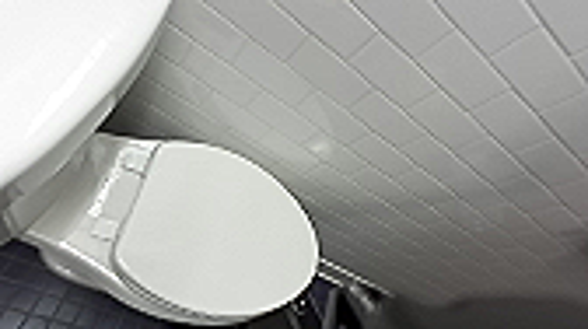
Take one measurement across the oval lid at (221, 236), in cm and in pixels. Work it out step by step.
Physical size ~ 41.0 cm
Endpoints: (139, 201), (309, 275)
Size in the image = sqrt((309 - 139)**2 + (275 - 201)**2) = 185 px
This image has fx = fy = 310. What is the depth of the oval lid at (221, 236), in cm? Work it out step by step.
Distance = focal length * physical size / size in the image = 310 * 41.0 / 185 = 68.7 cm
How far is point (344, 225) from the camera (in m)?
1.012
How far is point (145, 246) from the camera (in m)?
0.575
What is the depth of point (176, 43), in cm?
57.7
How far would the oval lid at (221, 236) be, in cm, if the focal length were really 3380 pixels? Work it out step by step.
Distance = focal length * physical size / size in the image = 3380 * 41.0 / 185 = 749.1 cm
